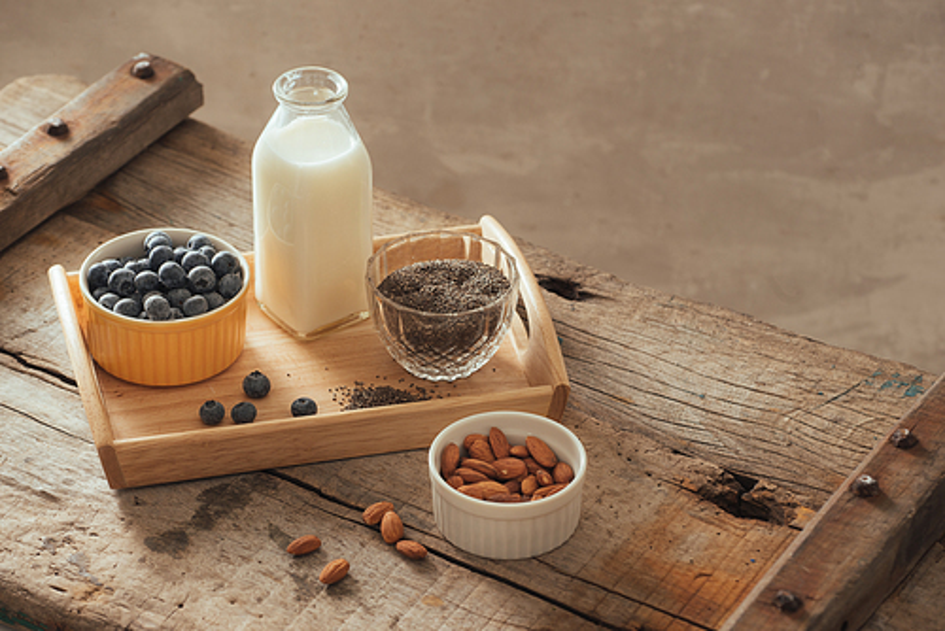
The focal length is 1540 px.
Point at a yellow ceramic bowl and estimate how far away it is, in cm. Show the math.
Location: (163, 337)
Endpoints: (85, 306), (242, 346)
Apparent size = √((242 - 85)² + (346 - 306)²) = 162 px
Real size ≈ 9.8 cm
Distance from the camera = focal length · real size / apparent size = 1540 · 9.8 / 162 = 93.2 cm
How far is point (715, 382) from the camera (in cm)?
99.8
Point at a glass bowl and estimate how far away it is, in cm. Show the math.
Location: (441, 301)
Endpoints: (422, 233), (463, 376)
Apparent size = √((463 - 422)² + (376 - 233)²) = 149 px
Real size ≈ 9.2 cm
Distance from the camera = focal length · real size / apparent size = 1540 · 9.2 / 149 = 95.1 cm
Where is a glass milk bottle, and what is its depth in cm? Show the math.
Location: (310, 206)
Endpoints: (310, 68), (312, 337)
Apparent size = √((312 - 310)² + (337 - 68)²) = 269 px
Real size ≈ 16.7 cm
Distance from the camera = focal length · real size / apparent size = 1540 · 16.7 / 269 = 95.6 cm
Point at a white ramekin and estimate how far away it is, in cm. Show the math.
Location: (499, 516)
Endpoints: (448, 539), (577, 439)
Apparent size = √((577 - 448)² + (539 - 439)²) = 163 px
Real size ≈ 9.1 cm
Distance from the camera = focal length · real size / apparent size = 1540 · 9.1 / 163 = 86.0 cm
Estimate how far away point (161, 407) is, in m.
0.929
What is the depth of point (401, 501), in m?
0.899
